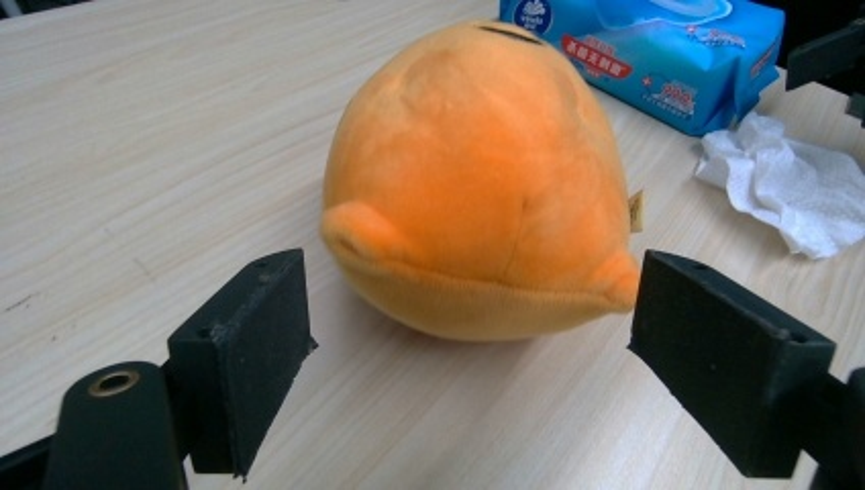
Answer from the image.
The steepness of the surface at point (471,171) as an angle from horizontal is 37 degrees.
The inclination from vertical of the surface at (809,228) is 74 degrees.
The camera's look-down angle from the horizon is 51 degrees.
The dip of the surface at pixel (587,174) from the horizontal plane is 36 degrees.
